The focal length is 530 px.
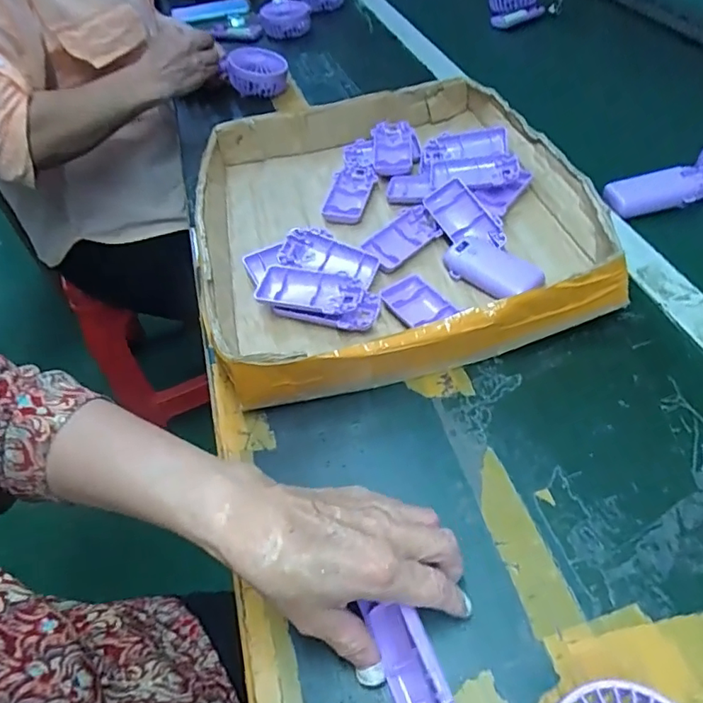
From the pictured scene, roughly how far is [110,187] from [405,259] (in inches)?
25.49

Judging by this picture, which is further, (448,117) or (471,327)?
(448,117)

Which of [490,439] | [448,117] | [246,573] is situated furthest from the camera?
[448,117]

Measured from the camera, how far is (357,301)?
488 millimetres

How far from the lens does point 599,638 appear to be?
0.317 m

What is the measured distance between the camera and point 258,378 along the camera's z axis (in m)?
0.405

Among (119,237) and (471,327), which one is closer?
(471,327)

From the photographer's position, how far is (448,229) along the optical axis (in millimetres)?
551

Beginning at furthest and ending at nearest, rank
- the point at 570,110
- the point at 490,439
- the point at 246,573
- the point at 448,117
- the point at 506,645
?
the point at 570,110 → the point at 448,117 → the point at 490,439 → the point at 506,645 → the point at 246,573

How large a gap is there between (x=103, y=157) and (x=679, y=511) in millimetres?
938

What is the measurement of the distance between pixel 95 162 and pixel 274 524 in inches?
32.76

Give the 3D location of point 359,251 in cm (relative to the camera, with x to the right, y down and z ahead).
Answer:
(0.9, -9.9, 51.9)

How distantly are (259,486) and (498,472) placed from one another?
0.182 meters

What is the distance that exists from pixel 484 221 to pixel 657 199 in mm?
194

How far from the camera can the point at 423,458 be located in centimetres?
40.1

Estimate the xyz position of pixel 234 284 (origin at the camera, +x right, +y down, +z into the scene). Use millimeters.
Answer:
(-117, -68, 535)

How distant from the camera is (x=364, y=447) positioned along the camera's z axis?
0.412 metres

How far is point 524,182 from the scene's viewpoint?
57.0cm

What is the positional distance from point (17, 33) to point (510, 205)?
608mm

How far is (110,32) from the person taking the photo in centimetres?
72.5

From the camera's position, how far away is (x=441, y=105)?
27.26 inches

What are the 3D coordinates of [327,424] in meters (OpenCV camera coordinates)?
(-0.019, 0.057, 0.430)

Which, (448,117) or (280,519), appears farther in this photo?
(448,117)
